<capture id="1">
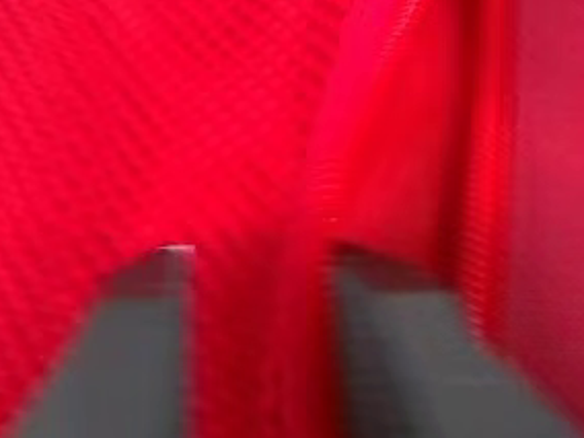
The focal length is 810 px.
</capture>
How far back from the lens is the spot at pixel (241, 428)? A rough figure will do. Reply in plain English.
The z-distance from the camera to the spot at pixel (241, 428) is 0.10 m.

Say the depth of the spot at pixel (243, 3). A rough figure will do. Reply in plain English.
The camera is separated from the spot at pixel (243, 3) by 0.14 m.

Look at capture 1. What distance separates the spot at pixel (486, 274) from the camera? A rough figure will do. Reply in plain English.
From where the picture was taken, the spot at pixel (486, 274) is about 0.11 m away.

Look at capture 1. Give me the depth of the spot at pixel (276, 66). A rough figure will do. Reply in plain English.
The camera is separated from the spot at pixel (276, 66) by 0.13 m.

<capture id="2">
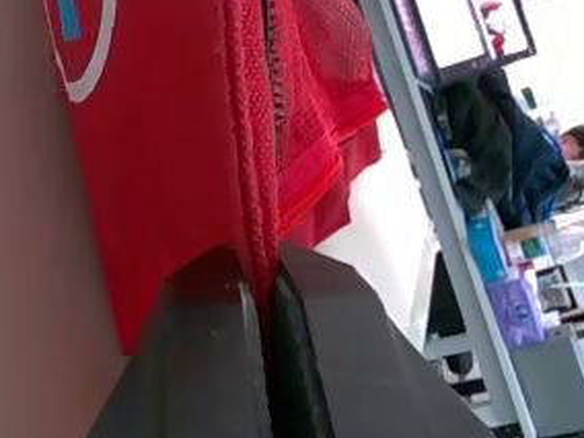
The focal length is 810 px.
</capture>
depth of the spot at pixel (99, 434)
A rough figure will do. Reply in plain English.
Measured from the camera, the spot at pixel (99, 434) is 0.07 m away.

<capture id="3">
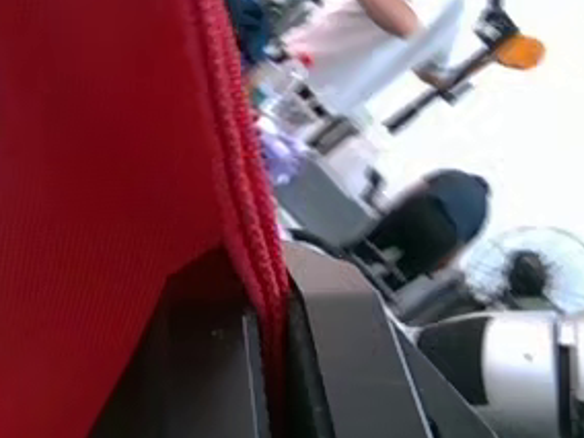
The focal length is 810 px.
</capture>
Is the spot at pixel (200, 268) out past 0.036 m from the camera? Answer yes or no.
yes

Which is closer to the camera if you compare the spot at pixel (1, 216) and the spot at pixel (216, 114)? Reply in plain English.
Between the spot at pixel (1, 216) and the spot at pixel (216, 114), the one that comes first in depth is the spot at pixel (216, 114).

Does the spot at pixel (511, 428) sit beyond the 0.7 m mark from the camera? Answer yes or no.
no

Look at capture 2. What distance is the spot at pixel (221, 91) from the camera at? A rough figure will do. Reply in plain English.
Seen from the camera, the spot at pixel (221, 91) lies at a depth of 0.08 m.

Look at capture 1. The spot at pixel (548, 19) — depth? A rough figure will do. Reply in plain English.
The distance from the camera to the spot at pixel (548, 19) is 0.12 m.

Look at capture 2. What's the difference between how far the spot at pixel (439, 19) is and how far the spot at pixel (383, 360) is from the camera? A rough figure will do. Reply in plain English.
The spot at pixel (439, 19) sits deeper in the scene than the spot at pixel (383, 360), by 1.42 m.

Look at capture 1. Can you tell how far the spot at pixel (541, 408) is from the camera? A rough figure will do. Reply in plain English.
The distance between the lens and the spot at pixel (541, 408) is 0.07 m.

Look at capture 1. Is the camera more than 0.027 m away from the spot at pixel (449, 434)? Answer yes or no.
yes

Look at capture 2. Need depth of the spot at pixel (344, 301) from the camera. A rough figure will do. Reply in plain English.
Looking through the camera, the spot at pixel (344, 301) is about 0.08 m away.

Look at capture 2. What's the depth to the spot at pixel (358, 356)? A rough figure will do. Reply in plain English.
The spot at pixel (358, 356) sits 0.07 m from the camera.

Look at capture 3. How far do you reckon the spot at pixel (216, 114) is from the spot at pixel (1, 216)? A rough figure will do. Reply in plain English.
distance from the spot at pixel (216, 114) to the spot at pixel (1, 216) is roughly 0.05 m

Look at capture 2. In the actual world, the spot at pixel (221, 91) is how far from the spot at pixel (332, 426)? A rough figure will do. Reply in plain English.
A straight line from the spot at pixel (221, 91) to the spot at pixel (332, 426) would be 0.04 m long.

